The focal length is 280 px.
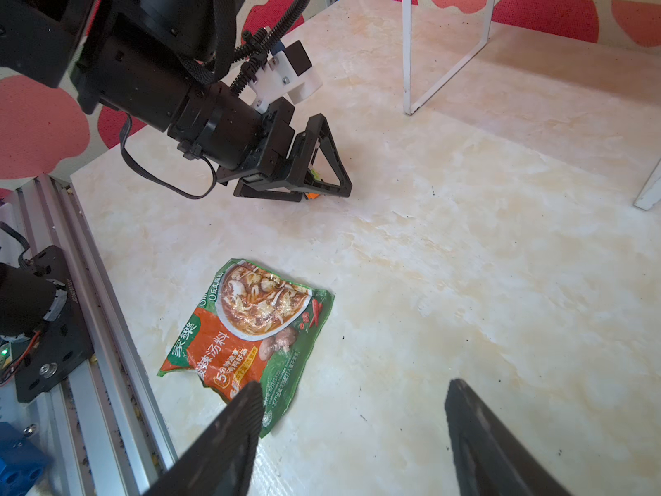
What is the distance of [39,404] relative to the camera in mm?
313

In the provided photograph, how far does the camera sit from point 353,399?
0.240 meters

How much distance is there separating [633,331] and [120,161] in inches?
27.90

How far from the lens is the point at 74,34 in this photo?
0.157 meters

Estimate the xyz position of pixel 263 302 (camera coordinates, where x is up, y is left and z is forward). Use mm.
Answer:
(-50, 64, 283)

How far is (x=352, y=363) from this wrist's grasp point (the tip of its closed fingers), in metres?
0.166

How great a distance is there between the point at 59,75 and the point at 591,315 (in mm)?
406

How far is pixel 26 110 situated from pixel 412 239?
2.132 feet

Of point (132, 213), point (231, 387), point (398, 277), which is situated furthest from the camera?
point (132, 213)

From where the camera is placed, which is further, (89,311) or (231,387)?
(89,311)

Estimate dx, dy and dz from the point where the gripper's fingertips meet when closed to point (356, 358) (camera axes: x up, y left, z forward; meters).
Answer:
(-0.047, -0.018, 0.159)

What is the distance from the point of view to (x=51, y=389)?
0.321 meters

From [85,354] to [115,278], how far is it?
8.7 centimetres

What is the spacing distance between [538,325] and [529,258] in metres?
0.061

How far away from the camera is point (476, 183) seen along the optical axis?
308mm

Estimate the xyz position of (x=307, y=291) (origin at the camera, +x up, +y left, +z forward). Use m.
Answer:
(-0.040, 0.021, 0.283)

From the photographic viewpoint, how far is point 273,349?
0.854ft

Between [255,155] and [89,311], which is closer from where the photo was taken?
[255,155]

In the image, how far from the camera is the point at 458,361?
23.1cm

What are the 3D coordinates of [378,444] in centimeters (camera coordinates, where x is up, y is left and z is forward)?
(-14.4, -3.8, 22.1)

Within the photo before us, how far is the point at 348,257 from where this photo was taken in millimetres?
306

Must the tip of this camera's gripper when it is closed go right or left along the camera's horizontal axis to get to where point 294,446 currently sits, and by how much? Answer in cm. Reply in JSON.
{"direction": "left", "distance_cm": 3.5}

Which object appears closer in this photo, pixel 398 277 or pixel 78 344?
pixel 398 277

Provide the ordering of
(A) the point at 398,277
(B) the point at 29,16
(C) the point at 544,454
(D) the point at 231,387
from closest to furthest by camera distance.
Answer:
1. (B) the point at 29,16
2. (C) the point at 544,454
3. (D) the point at 231,387
4. (A) the point at 398,277

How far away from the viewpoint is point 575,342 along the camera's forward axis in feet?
0.702

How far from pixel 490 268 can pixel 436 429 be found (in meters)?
0.142

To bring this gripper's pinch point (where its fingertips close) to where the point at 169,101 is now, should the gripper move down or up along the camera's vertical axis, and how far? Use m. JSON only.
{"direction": "up", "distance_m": 0.145}
